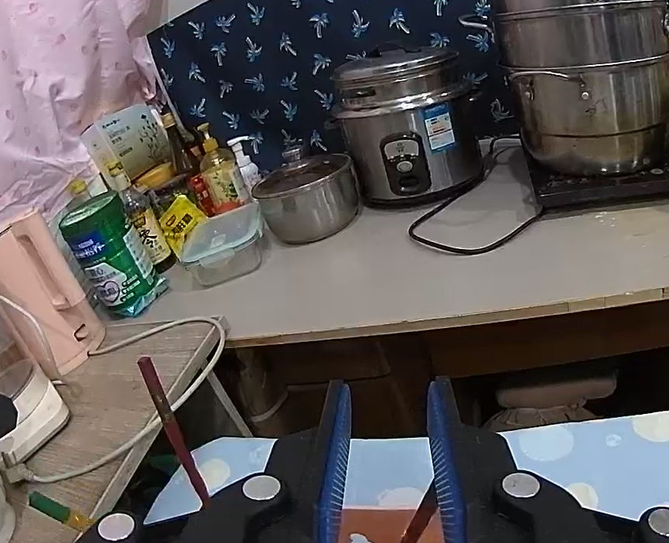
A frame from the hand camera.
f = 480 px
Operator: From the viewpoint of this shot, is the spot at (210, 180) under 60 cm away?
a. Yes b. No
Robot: b.
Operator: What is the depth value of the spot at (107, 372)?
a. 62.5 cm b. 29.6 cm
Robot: a.
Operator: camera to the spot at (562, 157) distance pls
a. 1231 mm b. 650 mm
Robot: b.
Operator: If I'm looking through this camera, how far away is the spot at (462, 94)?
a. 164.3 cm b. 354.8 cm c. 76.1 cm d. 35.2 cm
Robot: c.
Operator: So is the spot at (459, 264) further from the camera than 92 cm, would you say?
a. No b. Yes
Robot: a.
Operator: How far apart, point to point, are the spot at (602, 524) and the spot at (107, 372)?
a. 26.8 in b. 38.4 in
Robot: a.
